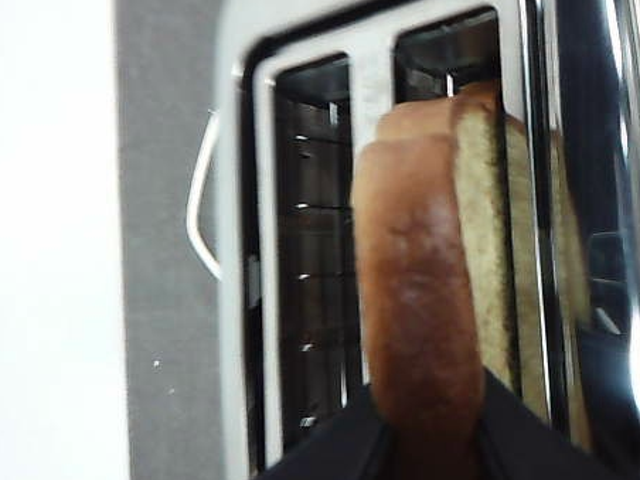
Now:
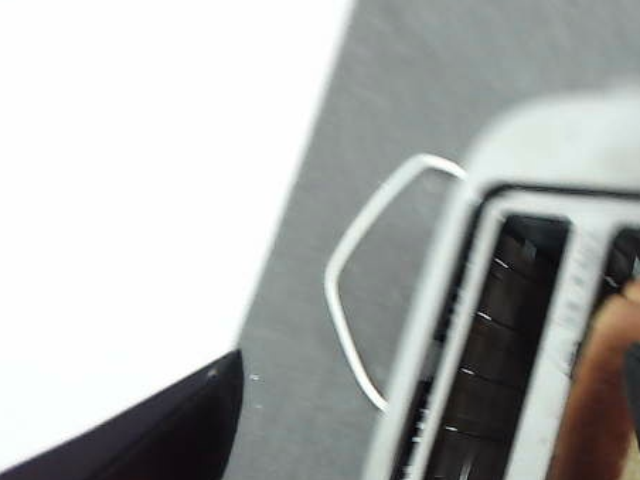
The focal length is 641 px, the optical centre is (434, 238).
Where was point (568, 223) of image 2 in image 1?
[343, 57]
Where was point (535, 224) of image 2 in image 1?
[311, 74]
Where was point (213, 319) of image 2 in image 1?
[88, 320]
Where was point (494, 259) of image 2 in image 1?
[288, 136]
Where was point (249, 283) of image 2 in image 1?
[116, 269]
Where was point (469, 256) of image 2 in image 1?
[256, 145]
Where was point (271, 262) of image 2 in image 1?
[130, 239]
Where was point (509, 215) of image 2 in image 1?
[279, 76]
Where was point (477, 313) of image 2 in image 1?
[290, 205]
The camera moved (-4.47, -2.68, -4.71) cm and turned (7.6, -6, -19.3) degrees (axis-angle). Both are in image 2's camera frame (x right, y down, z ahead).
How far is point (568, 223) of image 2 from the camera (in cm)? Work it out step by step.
Same point in image 1: (343, 57)
Lens distortion: small
Corrected for the turn = (343, 57) rotated by (-7.6, 6, 19.3) degrees = (460, 137)
Disparity in x = 460 − 568 = -108 px
Pixels from centre = 460 − 434 = 26 px
Depth = (focal length × move right − pixels from centre × move ahead) ÷ disparity = (641 × (-4.47) − 26 × (-4.71)) ÷ (-108) = (-2865.27 − (-122.46)) ÷ (-108) = -2742.81 ÷ (-108) = 25.4 cm
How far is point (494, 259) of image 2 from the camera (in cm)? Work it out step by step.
Same point in image 1: (288, 136)
Lens distortion: small
Corrected for the turn = (288, 136) rotated by (-7.6, 6, 19.3) degrees = (384, 191)
Disparity in x = 384 − 494 = -110 px
Pixels from centre = 384 − 434 = -50 px
Depth = (focal length × move right − pixels from centre × move ahead) ÷ disparity = (641 × (-4.47) − (-50) × (-4.71)) ÷ (-110) = (-2865.27 − 235.5) ÷ (-110) = -3100.77 ÷ (-110) = 28.2 cm
